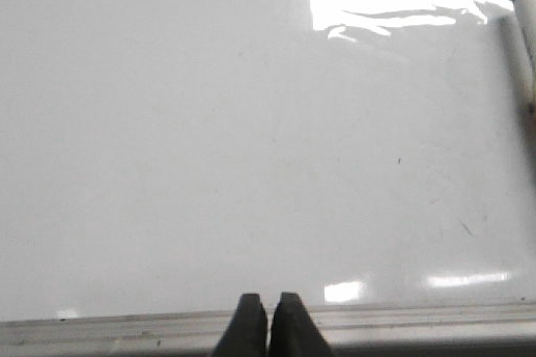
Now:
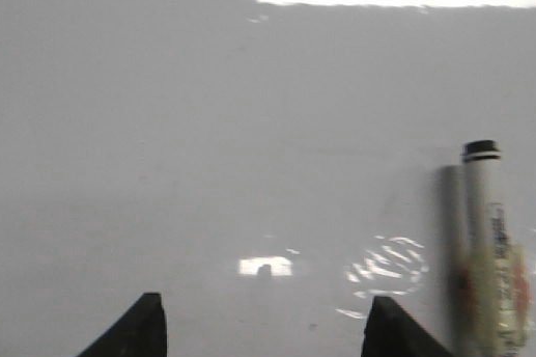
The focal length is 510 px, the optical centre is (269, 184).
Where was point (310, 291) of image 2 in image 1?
[390, 135]
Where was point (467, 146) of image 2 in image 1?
out of view
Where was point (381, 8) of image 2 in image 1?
out of view
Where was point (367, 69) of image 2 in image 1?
out of view
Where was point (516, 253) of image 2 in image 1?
out of view
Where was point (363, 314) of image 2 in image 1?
[441, 149]
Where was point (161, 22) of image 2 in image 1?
out of view
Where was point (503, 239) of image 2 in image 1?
out of view
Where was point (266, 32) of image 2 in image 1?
out of view
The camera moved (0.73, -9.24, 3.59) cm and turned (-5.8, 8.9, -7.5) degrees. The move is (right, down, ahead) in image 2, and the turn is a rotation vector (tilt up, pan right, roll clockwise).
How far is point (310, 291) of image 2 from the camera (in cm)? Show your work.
In image 1: (390, 135)
Lens distortion: small
Corrected for the turn = (390, 135) rotated by (5.8, -8.9, 7.5) degrees = (318, 95)
Disparity in y = 95 − 291 = -196 px
Pixels from centre = 95 − 184 = -89 px
Depth = (focal length × move down − pixels from centre × move ahead) / disparity = (510 × (-9.24) − (-89) × 3.59) / (-196) = (-4712.4 − (-319.51)) / (-196) = -4392.89 / (-196) = 22.4 cm
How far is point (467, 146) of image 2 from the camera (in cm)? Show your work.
In image 1: out of view, so can't triangulate
Depth ≈ 22.8 cm
